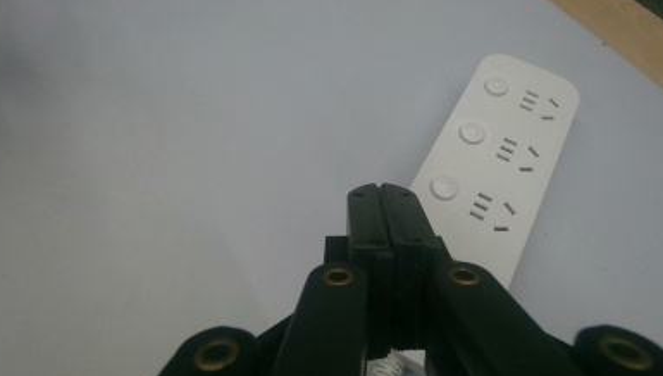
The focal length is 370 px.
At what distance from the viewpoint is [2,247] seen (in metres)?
0.22

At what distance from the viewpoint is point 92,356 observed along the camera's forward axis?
19.6 centimetres

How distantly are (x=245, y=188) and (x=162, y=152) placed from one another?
6.4 centimetres

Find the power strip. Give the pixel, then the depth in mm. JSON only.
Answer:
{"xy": [500, 169], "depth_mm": 208}

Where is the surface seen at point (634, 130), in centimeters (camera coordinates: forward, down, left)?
(25.7, -4.1, -21.3)

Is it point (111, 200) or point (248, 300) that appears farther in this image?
point (111, 200)

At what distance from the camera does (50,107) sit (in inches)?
10.60

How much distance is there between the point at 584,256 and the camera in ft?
0.72

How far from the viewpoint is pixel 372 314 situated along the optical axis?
0.08m

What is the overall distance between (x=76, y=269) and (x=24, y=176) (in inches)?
3.15

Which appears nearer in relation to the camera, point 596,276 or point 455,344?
point 455,344

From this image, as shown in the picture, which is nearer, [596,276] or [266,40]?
[596,276]

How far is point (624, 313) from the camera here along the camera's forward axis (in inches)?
8.00

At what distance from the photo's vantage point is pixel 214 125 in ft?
0.86

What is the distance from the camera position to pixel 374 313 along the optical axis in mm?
78

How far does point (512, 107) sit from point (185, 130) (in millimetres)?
215

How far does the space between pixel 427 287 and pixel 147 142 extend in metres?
0.24

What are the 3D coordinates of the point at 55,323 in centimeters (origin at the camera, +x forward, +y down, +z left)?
(20.3, 7.3, 15.0)
